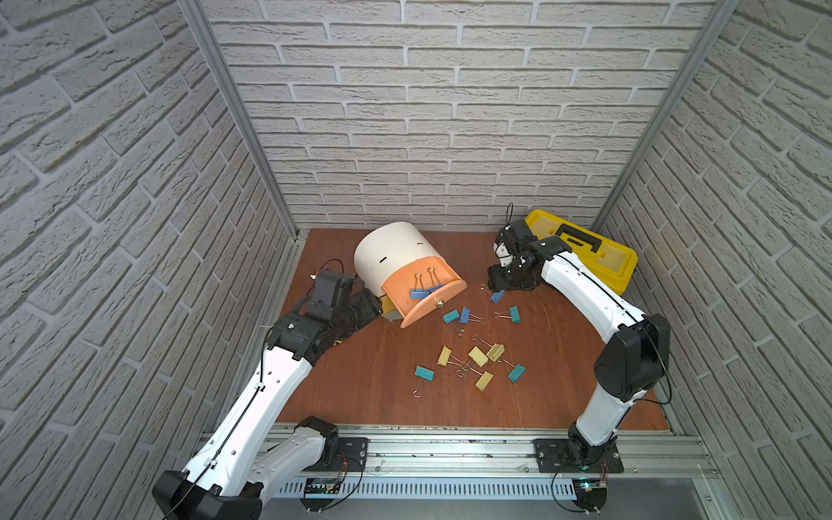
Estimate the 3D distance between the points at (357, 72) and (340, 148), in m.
0.244
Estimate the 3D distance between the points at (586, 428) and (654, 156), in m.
0.807
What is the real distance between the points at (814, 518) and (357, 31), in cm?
132.9
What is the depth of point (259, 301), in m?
1.037
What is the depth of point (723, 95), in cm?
72.0
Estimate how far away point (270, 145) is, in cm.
98.6
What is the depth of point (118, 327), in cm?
55.6
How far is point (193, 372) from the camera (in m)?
0.740
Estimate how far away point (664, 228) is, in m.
0.898
